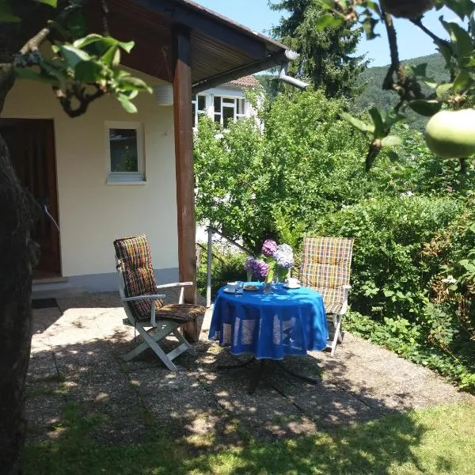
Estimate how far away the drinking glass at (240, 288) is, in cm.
567.6
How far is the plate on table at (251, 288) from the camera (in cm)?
589.1
